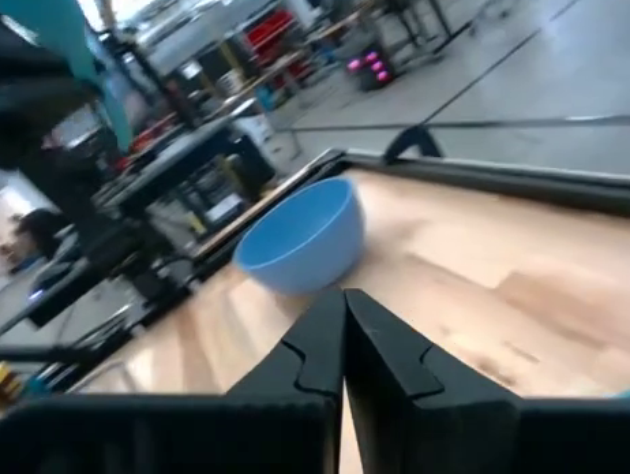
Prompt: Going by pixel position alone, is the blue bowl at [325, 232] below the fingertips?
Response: no

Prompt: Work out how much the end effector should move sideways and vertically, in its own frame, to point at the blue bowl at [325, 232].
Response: right: 0.4 inches and down: 3.5 inches

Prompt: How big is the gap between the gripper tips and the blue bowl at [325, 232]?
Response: 11.6 inches

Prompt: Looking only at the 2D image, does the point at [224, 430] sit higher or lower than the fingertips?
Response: lower

